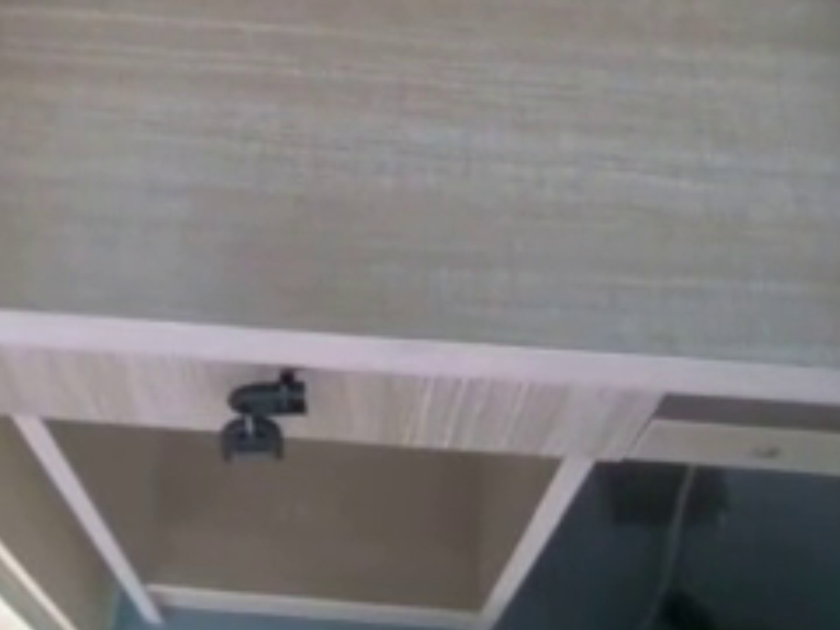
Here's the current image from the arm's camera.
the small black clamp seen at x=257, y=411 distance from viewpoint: 412 mm
